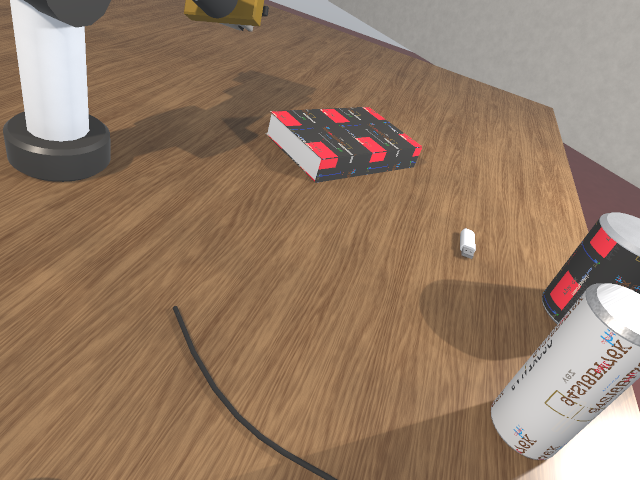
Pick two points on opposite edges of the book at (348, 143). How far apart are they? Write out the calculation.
Real size ≈ 19.2 cm
Endpoints: (279, 147), (415, 141)
Size in the image = √((415 − 279)² + (147 − 141)²) = 136 px
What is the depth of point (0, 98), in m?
0.538
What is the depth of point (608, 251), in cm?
41.8
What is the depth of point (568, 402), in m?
0.301
